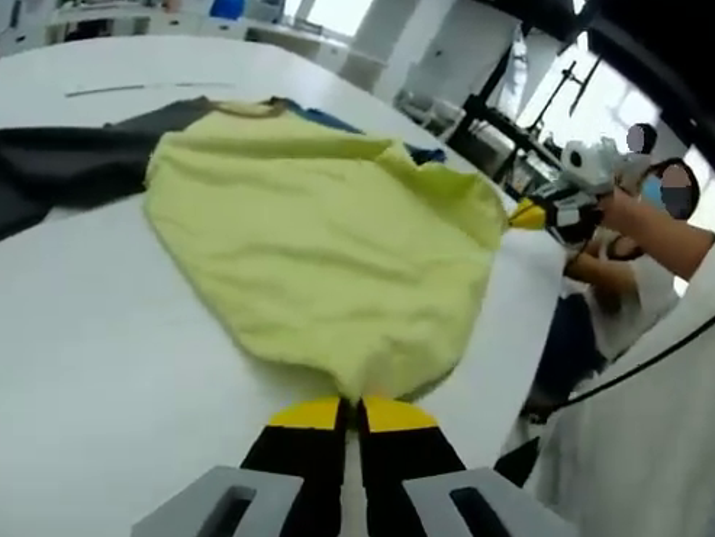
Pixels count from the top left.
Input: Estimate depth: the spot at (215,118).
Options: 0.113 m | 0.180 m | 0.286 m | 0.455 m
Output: 0.286 m
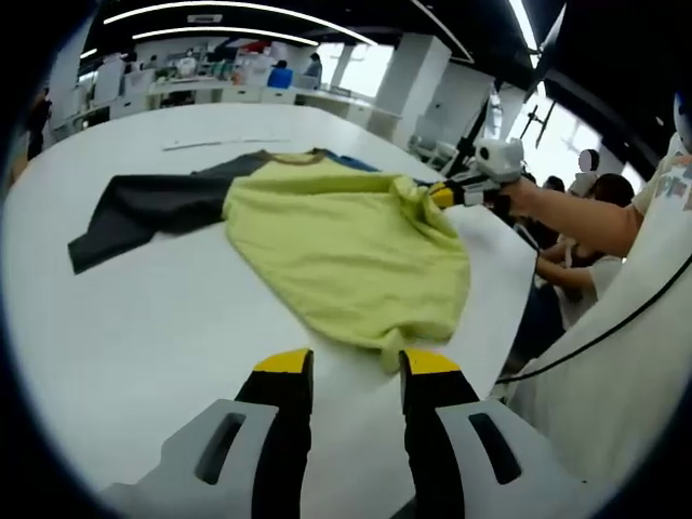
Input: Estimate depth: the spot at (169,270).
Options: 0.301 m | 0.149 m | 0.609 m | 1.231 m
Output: 0.149 m
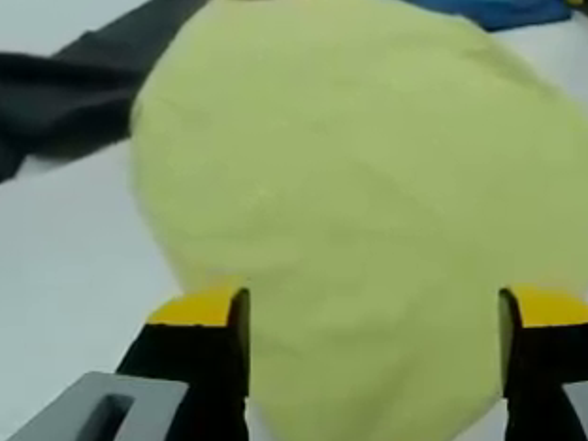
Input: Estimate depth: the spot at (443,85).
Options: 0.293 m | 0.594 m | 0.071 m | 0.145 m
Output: 0.293 m
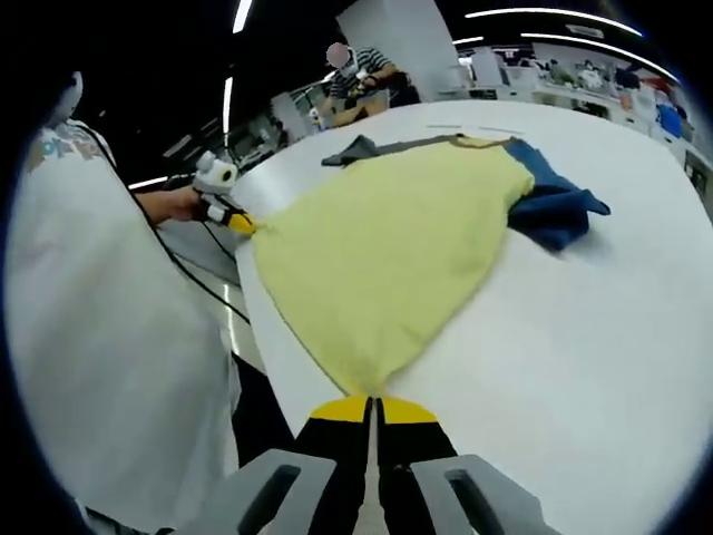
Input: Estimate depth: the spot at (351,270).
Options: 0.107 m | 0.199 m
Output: 0.199 m
